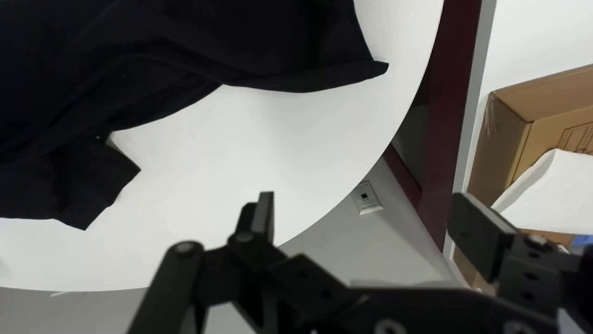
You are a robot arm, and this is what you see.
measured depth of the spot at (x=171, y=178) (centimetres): 49.7
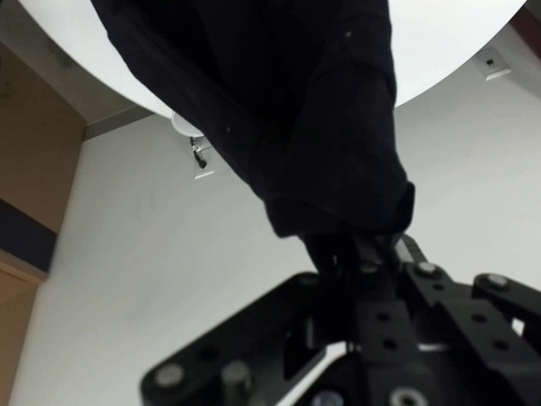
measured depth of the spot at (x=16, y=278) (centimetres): 131.4
